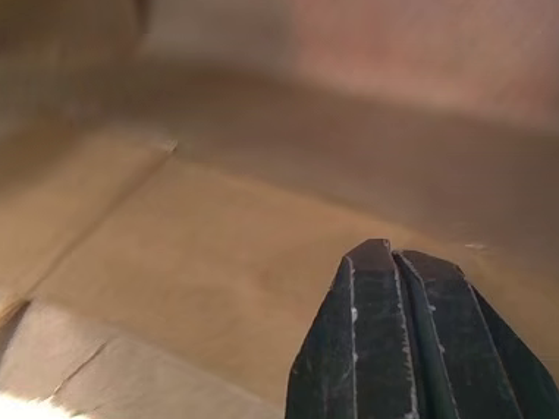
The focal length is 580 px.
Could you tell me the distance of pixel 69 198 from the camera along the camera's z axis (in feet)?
0.454

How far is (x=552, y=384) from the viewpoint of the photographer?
0.209ft

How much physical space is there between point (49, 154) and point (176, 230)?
48 millimetres

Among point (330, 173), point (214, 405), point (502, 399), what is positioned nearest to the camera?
point (502, 399)

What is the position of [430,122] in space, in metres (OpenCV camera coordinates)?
(0.040, -0.023, 0.147)

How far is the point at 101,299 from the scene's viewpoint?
4.56 inches

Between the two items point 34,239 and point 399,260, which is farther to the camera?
point 34,239

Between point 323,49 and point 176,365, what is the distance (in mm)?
99

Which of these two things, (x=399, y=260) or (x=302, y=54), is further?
(x=302, y=54)

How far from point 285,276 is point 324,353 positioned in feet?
0.147

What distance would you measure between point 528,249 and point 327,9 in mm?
87

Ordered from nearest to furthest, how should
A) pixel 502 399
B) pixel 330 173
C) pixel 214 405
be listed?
pixel 502 399 < pixel 214 405 < pixel 330 173

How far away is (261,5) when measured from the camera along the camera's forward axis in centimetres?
16.9

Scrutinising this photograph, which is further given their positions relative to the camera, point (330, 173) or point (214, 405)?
point (330, 173)

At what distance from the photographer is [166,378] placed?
0.103 metres

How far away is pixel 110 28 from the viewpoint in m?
0.186

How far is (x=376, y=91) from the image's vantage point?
0.158m

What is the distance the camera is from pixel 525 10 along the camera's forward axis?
13.0 cm

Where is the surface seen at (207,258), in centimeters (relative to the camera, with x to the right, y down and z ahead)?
(-1.4, 1.0, 12.2)

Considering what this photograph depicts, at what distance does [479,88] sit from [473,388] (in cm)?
10.0

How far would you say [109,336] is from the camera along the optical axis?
111 millimetres

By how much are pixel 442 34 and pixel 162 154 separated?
77 mm

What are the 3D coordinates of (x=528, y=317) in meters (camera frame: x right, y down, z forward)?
(0.044, 0.019, 0.099)
